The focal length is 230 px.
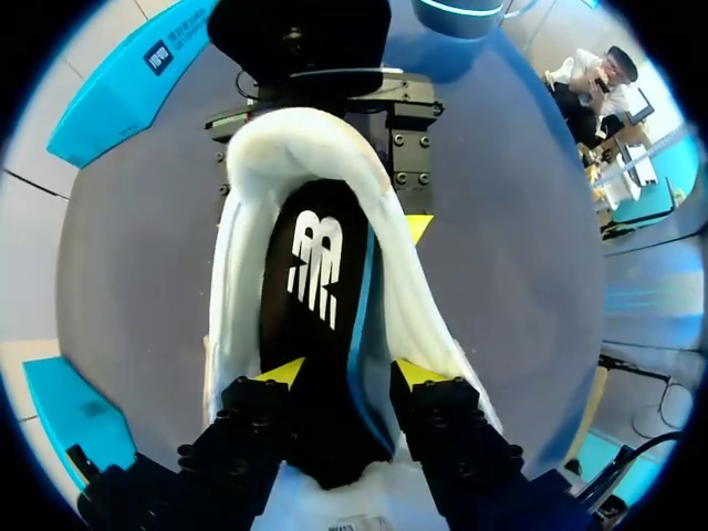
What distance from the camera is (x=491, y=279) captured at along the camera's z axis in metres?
0.172

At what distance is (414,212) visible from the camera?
0.111 m

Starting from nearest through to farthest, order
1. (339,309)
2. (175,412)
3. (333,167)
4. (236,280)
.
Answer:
1. (333,167)
2. (236,280)
3. (339,309)
4. (175,412)

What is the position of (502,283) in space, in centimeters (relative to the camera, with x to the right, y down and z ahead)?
(12.9, 1.1, 17.1)

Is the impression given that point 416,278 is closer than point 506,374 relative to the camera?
Yes

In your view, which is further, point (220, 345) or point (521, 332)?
point (521, 332)

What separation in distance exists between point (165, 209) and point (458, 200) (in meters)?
0.283

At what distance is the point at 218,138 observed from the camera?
0.100m

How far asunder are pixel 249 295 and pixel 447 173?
0.182m

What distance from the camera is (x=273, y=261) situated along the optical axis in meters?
0.113

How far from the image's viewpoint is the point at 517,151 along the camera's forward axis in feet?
0.607

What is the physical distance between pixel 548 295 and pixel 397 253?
197 millimetres

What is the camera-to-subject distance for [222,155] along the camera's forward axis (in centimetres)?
10.5

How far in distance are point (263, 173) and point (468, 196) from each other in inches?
6.83

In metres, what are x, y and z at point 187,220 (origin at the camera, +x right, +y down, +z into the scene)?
(-0.155, -0.047, 0.177)

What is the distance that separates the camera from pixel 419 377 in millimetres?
89

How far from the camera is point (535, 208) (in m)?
0.178
